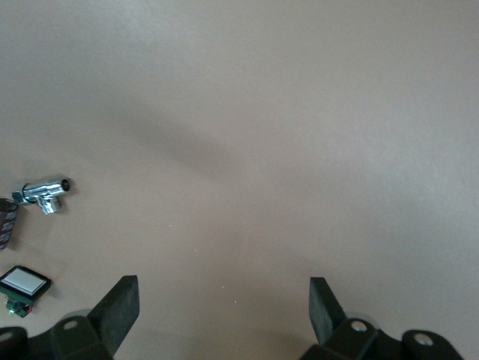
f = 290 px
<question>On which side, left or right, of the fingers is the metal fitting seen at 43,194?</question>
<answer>left</answer>
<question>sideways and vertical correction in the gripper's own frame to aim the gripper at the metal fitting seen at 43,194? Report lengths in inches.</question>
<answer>left 8.4 / up 1.4</answer>
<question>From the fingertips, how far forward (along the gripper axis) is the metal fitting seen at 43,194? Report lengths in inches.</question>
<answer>6.4</answer>
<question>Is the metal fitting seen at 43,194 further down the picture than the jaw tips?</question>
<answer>no</answer>
